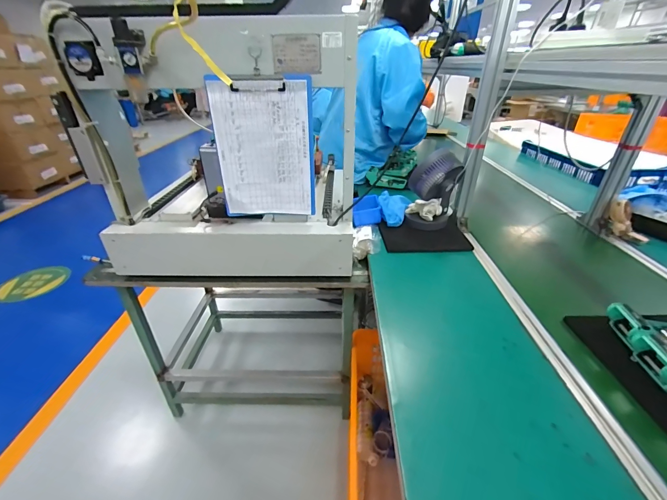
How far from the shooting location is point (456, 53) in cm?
121.2

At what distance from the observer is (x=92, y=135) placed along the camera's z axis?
71.0 centimetres

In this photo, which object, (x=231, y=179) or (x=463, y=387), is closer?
(x=463, y=387)

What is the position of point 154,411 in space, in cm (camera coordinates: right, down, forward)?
(-69.6, 62.8, 120.9)

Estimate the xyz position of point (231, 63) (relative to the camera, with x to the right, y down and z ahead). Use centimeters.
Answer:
(-21.0, -38.2, 63.8)

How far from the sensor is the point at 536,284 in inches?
47.96

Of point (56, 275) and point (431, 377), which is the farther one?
point (56, 275)

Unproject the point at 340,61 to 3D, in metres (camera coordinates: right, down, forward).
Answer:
(0.014, -0.388, 0.641)

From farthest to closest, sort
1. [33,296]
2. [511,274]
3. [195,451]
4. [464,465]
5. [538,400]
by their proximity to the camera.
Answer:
[33,296], [511,274], [195,451], [538,400], [464,465]

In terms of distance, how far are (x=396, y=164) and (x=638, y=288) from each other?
101.6cm

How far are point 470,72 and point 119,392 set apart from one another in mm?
1895

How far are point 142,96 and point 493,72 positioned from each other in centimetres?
85.5

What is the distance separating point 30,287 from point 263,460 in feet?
6.061

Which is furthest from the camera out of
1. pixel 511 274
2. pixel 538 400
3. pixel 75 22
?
pixel 511 274

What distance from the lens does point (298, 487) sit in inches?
43.64

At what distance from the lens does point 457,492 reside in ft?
1.310

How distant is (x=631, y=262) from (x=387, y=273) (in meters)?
0.709

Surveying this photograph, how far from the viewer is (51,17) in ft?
2.117

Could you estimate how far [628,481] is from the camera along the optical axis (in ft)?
1.310

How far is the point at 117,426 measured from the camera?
1.162 meters

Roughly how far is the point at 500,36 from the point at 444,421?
2.892 feet

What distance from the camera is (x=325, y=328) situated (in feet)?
5.120

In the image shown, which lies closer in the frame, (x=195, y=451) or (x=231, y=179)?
(x=231, y=179)
